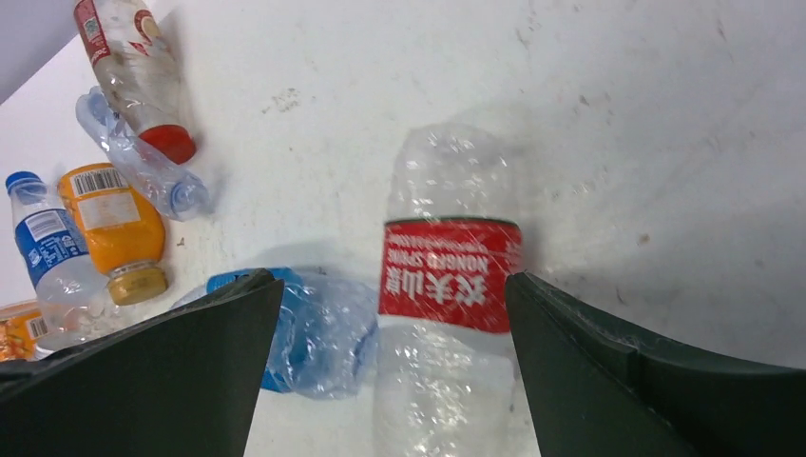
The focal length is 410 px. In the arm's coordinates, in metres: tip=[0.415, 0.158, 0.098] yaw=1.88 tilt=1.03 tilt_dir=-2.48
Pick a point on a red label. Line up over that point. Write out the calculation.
Red label: at (451, 259)
Spot straight below the gripper: (435, 274)
Gap right in the picture ≈ 0.006 m
Gap up in the picture ≈ 0.006 m
Picture right, in the arm's axes = (cos(yaw), sin(yaw)) = (cos(1.88), sin(1.88)) = (-0.304, 0.953)
Picture up, in the arm's axes = (-sin(yaw), cos(yaw)) = (-0.953, -0.304)
Move = gap right · picture right + gap up · picture up = 0.006 · (-0.304, 0.953) + 0.006 · (-0.953, -0.304) = (-0.008, 0.004) m
Goal = tip + move = (0.415, 0.158) + (-0.008, 0.004) = (0.407, 0.162) m
Distance to move = √((-0.008)² + 0.004²) = 0.009 m
Lined up to begin with (within 0.02 m)? 0.009 < 0.02, so yes
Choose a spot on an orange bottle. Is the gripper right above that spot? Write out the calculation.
Orange bottle: at (119, 221)
Spot straight below the gripper: (435, 274)
Gap right in the picture ≈ -0.290 m
Gap up in the picture ≈ 0.035 m
Picture right, in the arm's axes = (cos(yaw), sin(yaw)) = (cos(1.88), sin(1.88)) = (-0.304, 0.953)
Picture up, in the arm's axes = (-sin(yaw), cos(yaw)) = (-0.953, -0.304)
Move = gap right · picture right + gap up · picture up = -0.290 · (-0.304, 0.953) + 0.035 · (-0.953, -0.304) = (0.055, -0.287) m
Goal = tip + move = (0.415, 0.158) + (0.055, -0.287) = (0.470, -0.129) m
Distance to move = √(0.055² + (-0.287)²) = 0.292 m
Lined up (within 0.02 m)? 0.292 ≥ 0.02, so no
